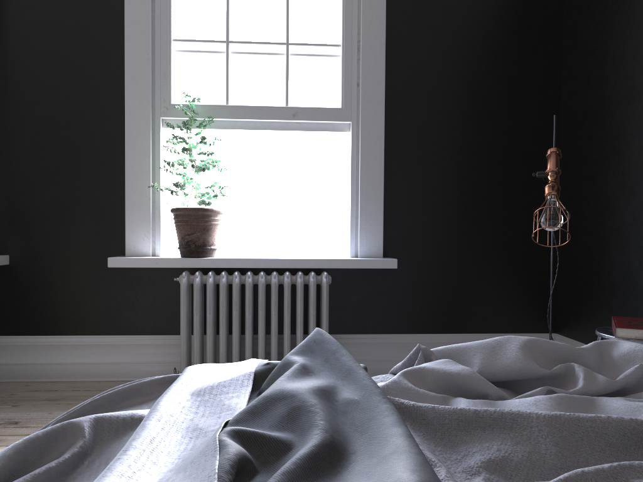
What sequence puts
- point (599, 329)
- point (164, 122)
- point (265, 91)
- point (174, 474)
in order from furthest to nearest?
1. point (265, 91)
2. point (164, 122)
3. point (599, 329)
4. point (174, 474)

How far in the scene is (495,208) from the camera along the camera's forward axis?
426cm

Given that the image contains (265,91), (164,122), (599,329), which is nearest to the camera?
(599,329)

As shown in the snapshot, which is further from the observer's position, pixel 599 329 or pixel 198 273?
pixel 198 273

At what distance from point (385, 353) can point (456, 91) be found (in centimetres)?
205

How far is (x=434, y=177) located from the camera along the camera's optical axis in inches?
166

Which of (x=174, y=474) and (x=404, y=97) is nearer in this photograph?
(x=174, y=474)

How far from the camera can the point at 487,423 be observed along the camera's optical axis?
1.10 m

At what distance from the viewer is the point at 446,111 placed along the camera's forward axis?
13.8ft

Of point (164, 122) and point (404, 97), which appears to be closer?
point (164, 122)

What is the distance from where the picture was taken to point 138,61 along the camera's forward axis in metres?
3.89

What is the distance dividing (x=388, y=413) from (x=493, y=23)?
12.9 feet

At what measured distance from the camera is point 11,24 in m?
3.96

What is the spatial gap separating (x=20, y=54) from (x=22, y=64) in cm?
8

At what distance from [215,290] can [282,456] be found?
3.06 meters

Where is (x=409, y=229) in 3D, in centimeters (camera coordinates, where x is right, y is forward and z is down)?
(66, 422, -17)

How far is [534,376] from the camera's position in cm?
139

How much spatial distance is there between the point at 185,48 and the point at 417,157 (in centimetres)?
187

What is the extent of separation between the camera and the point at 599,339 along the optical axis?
7.94 feet

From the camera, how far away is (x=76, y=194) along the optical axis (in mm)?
4030

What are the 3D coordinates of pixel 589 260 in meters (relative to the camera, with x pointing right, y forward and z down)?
(1.86, 3.86, 0.06)

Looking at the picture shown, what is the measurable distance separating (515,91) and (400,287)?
1730 mm

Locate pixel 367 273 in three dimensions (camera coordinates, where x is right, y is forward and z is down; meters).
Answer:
(0.35, 4.21, 0.16)
